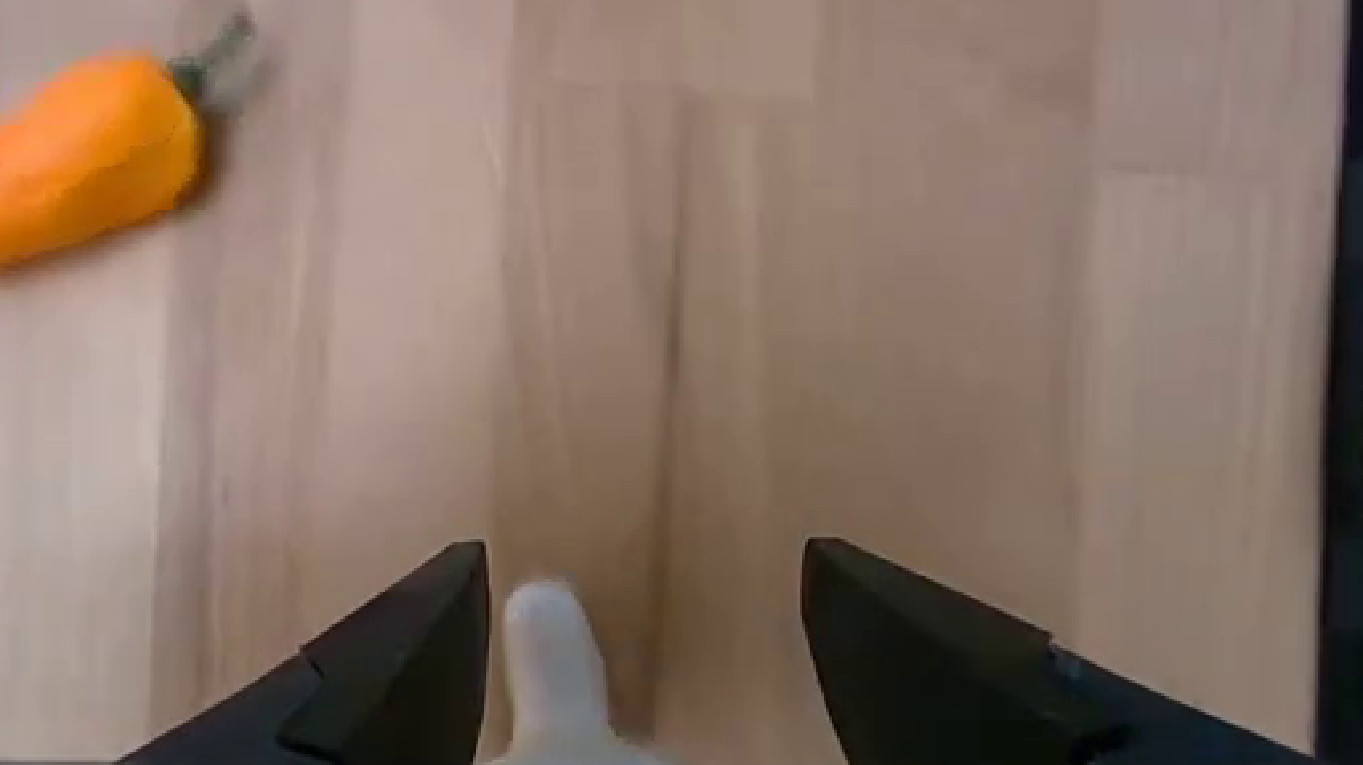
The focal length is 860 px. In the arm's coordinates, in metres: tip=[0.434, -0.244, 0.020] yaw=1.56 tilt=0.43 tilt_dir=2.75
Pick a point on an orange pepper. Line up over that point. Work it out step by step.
Orange pepper: pixel (27, 171)
Spot straight below the gripper: (613, 578)
Gap right in the image ≈ -0.077 m
Gap up in the image ≈ 0.053 m
Image right, in the arm's axes = (cos(yaw), sin(yaw)) = (cos(1.56), sin(1.56)) = (0.011, 1.000)
Image up, in the arm's axes = (-sin(yaw), cos(yaw)) = (-1.000, 0.011)
Move = gap right × image right + gap up × image up = -0.077 × (0.011, 1.000) + 0.053 × (-1.000, 0.011) = (-0.054, -0.076) m
Goal = tip + move = (0.434, -0.244) + (-0.054, -0.076) = (0.380, -0.320) m
Distance to move = √((-0.054)² + (-0.076)²) = 0.093 m
Lined up before the move (within 0.02 m)? 0.093 ≥ 0.02, so no
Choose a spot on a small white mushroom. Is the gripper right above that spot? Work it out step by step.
Small white mushroom: pixel (561, 737)
Spot straight below the gripper: (613, 578)
Gap right in the image ≈ -0.010 m
Gap up in the image ≈ -0.020 m
Image right, in the arm's axes = (cos(yaw), sin(yaw)) = (cos(1.56), sin(1.56)) = (0.011, 1.000)
Image up, in the arm's axes = (-sin(yaw), cos(yaw)) = (-1.000, 0.011)
Move = gap right × image right + gap up × image up = -0.010 × (0.011, 1.000) + (-0.020) × (-1.000, 0.011) = (0.020, -0.010) m
Goal = tip + move = (0.434, -0.244) + (0.020, -0.010) = (0.454, -0.254) m
Distance to move = √(0.020² + (-0.010)²) = 0.022 m
Lined up (within 0.02 m)? 0.022 ≥ 0.02, so no
